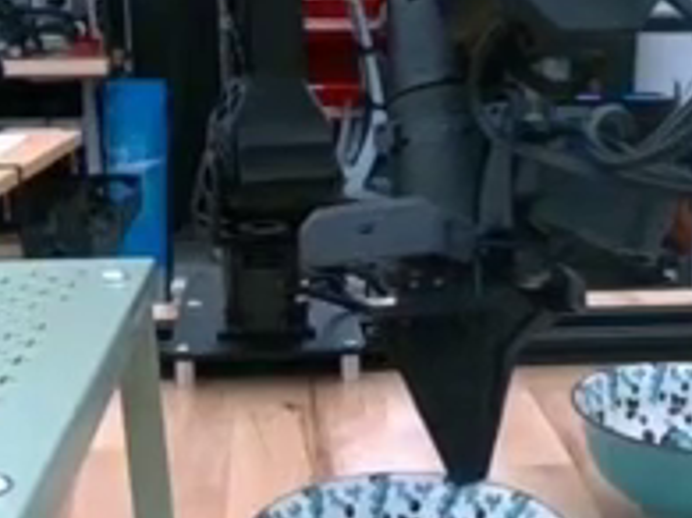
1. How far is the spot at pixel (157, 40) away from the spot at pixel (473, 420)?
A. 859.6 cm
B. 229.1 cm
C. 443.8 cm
C. 443.8 cm
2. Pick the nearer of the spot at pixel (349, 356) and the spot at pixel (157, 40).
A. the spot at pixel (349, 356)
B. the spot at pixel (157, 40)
A. the spot at pixel (349, 356)
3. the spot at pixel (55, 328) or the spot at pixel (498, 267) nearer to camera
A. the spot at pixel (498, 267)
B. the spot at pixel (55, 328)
B. the spot at pixel (55, 328)
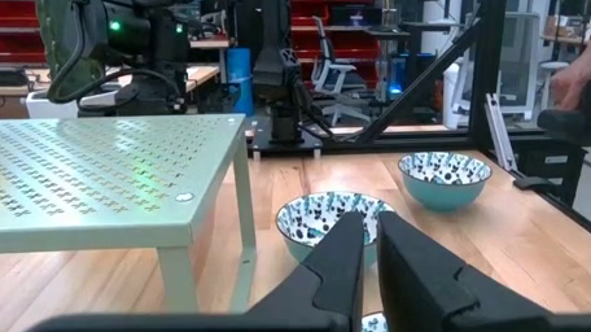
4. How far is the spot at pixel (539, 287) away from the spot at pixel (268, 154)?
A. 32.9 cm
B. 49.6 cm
B. 49.6 cm
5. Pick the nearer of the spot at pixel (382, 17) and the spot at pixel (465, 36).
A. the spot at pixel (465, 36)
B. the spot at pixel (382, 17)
A. the spot at pixel (465, 36)
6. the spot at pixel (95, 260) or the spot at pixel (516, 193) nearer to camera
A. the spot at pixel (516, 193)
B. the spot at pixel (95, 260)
B. the spot at pixel (95, 260)
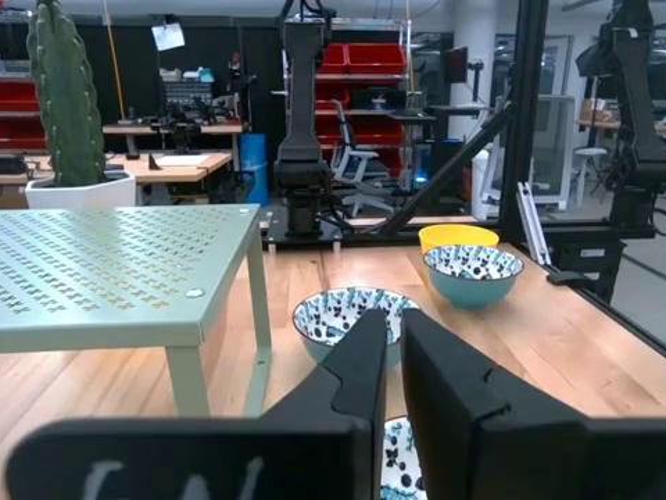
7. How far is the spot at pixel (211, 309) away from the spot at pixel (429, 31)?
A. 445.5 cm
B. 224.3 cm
A. 445.5 cm
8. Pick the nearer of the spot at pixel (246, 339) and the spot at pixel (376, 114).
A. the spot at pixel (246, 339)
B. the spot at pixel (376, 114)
A. the spot at pixel (246, 339)
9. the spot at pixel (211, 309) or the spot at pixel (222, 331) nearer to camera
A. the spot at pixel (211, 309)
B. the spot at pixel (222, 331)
A. the spot at pixel (211, 309)
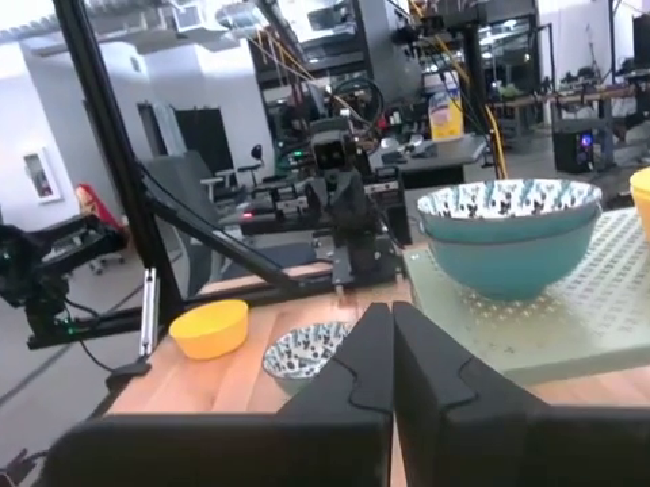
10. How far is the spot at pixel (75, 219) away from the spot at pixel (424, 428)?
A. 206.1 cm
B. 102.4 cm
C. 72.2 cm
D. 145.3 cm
B. 102.4 cm
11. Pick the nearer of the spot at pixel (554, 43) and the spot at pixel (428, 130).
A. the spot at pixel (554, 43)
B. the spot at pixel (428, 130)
B. the spot at pixel (428, 130)
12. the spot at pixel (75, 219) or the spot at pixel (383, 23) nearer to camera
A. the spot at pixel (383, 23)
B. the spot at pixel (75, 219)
B. the spot at pixel (75, 219)
